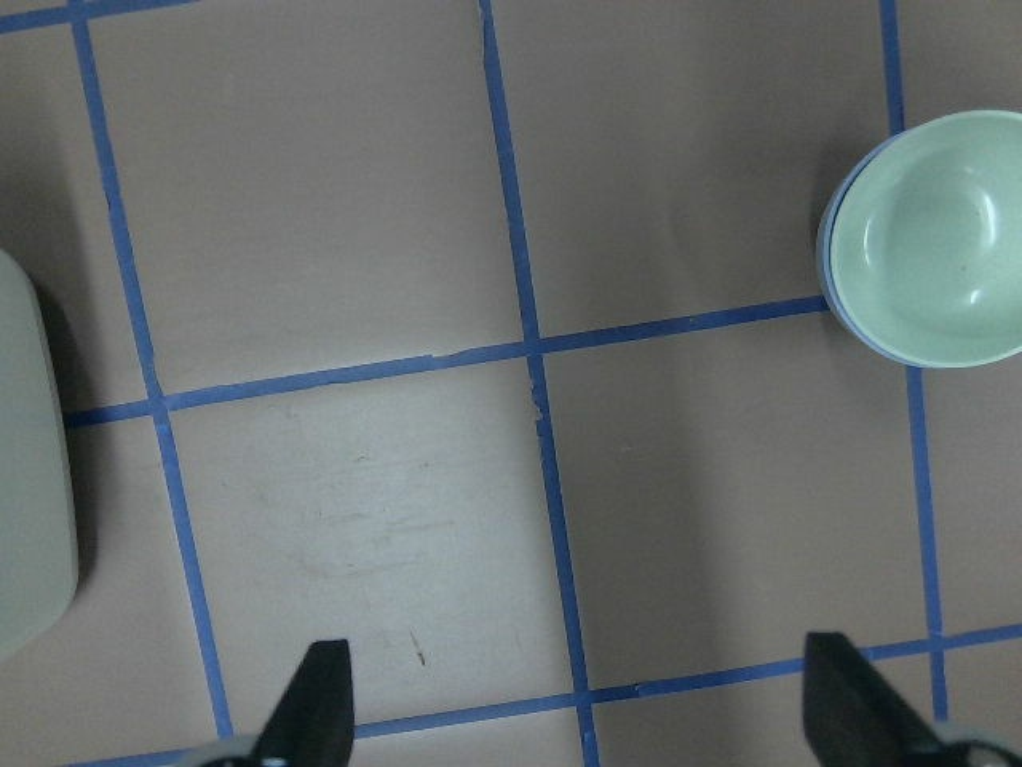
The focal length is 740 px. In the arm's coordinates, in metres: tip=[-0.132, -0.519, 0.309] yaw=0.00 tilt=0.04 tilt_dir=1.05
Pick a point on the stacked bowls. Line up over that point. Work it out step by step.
Stacked bowls: pixel (934, 240)
Going straight down, the gripper lands at: (528, 437)
Error right in the picture ~ 0.247 m
Error up in the picture ~ 0.119 m
Picture right, in the arm's axes = (cos(yaw), sin(yaw)) = (cos(0.00), sin(0.00)) = (1.000, 0.000)
Picture up, in the arm's axes = (-sin(yaw), cos(yaw)) = (0.000, 1.000)
Move = error right * picture right + error up * picture up = 0.247 * (1.000, 0.000) + 0.119 * (0.000, 1.000) = (0.247, 0.119) m
New position = tip + move = (-0.132, -0.519) + (0.247, 0.119) = (0.115, -0.400) m
Distance to move = sqrt(0.247**2 + 0.119**2) = 0.274 m
Lined up before the move (within 0.02 m)? 0.274 >= 0.02, so no
